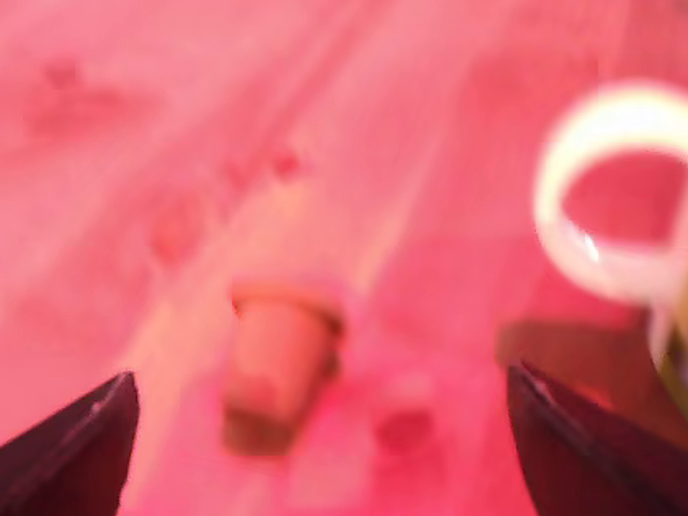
Comparing pixel 587,144 with pixel 115,149, the object at greater depth is pixel 115,149.
The extra depth of pixel 682,51 over pixel 120,448 is 0.17 metres.
The capsule at 276,358 lies at roughly 0.17 metres from the camera.
The additional distance from the camera to pixel 245,283, beyond pixel 321,306, is 0.03 metres.
The depth of pixel 314,431 is 0.18 metres.
